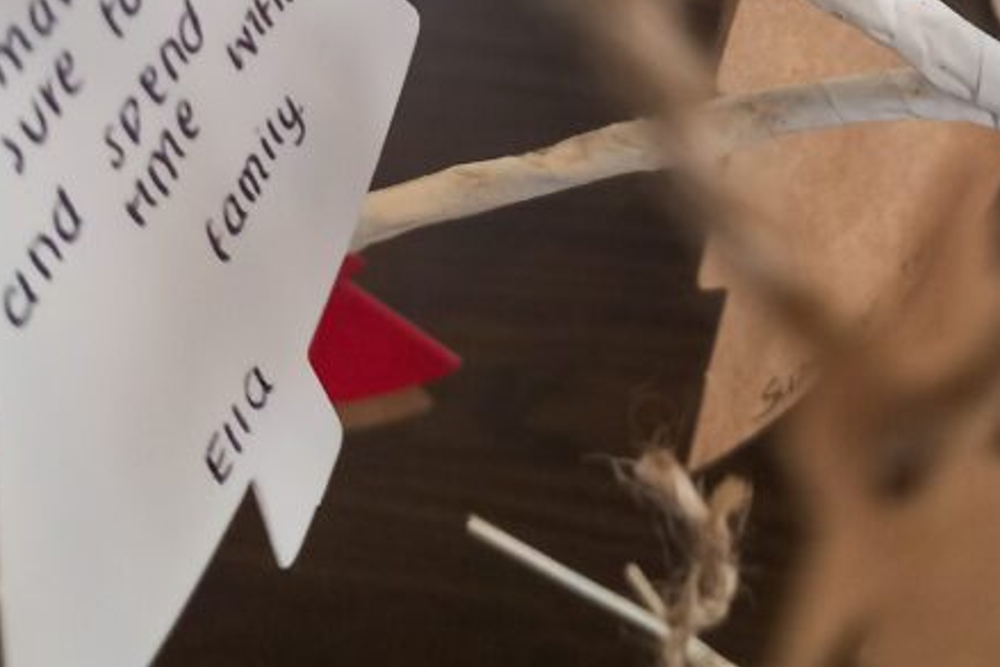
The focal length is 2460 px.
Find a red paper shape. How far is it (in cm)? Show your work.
Position in the image: (372, 344)
Opposite edges: (322, 313), (429, 383)
Span in pixels = √((429 − 322)² + (383 − 313)²) = 128 px
Physical span ≈ 2.0 cm
Depth = focal length × physical span ÷ span in pixels = 2460 × 2.0 ÷ 128 = 38.4 cm
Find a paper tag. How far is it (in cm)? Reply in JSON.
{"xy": [828, 174], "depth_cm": 37.0}
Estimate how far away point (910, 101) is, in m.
0.318
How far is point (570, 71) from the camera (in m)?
0.479
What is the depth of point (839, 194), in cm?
37.2
